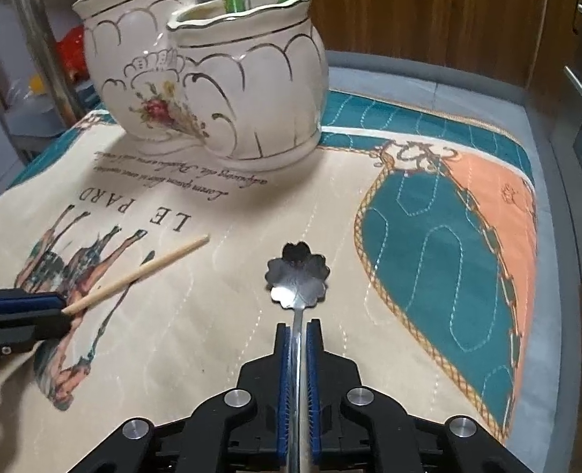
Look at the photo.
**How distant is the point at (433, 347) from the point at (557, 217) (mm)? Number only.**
921

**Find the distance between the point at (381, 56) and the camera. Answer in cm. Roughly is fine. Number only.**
134

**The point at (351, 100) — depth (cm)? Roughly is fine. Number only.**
24

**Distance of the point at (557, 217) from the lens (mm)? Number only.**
711

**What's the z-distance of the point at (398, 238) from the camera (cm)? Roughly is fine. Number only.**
15

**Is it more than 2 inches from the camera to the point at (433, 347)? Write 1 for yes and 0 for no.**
1

